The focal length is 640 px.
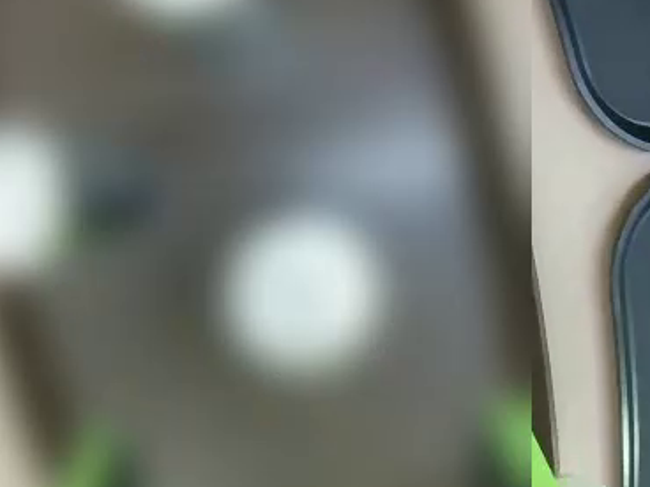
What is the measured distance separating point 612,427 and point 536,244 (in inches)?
5.01

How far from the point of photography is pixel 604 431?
0.353m

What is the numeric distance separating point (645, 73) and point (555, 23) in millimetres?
60

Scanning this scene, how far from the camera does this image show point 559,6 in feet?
1.025

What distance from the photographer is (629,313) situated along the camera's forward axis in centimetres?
34.0

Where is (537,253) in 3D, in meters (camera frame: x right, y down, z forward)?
(0.116, 0.005, 0.336)

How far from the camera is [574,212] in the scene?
0.333 meters

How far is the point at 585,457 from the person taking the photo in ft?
1.166

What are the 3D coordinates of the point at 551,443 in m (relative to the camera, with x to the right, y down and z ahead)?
(0.132, 0.113, 0.340)

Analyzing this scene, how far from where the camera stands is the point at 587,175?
33.0cm

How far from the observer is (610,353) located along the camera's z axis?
1.133 ft

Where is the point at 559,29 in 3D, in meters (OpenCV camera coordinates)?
(0.128, -0.114, 0.317)

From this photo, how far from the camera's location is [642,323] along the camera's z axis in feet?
1.124

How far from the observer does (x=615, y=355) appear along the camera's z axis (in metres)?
0.346
